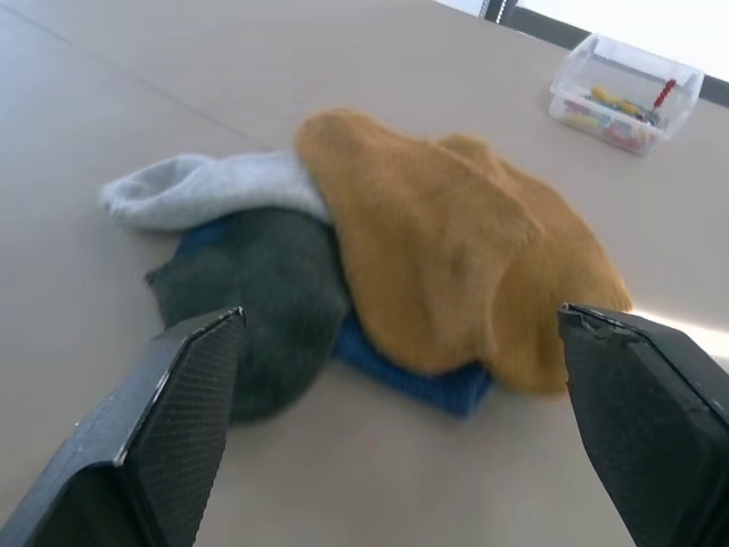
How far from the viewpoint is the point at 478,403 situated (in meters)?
0.182

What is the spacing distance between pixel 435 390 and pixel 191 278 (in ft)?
0.350

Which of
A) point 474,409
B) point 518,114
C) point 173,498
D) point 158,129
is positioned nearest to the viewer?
point 173,498

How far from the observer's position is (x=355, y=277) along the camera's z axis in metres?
0.188

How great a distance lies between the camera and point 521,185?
225 millimetres

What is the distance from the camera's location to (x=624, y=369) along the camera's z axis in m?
0.073

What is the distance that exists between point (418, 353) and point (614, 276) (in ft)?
0.297

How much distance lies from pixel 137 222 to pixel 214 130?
0.112 metres

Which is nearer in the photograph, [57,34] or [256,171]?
[256,171]

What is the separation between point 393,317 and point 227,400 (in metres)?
0.097

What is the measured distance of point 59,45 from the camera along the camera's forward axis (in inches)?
13.92

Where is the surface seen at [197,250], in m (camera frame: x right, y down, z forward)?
(-0.070, -0.010, 0.195)

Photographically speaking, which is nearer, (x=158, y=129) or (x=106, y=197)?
(x=106, y=197)

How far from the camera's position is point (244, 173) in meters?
0.227

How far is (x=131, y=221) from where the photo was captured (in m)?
0.216

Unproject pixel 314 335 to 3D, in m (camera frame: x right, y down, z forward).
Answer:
(-0.016, 0.023, 0.166)

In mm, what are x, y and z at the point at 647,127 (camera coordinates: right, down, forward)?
(243, -123, 374)

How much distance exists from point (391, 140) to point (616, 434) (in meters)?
0.186

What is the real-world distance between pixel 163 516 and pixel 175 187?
0.181 meters

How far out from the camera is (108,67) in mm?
341

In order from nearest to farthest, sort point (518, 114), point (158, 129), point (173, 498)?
point (173, 498), point (158, 129), point (518, 114)

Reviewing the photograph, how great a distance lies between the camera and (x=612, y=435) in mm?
77

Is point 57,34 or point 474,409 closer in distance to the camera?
point 474,409
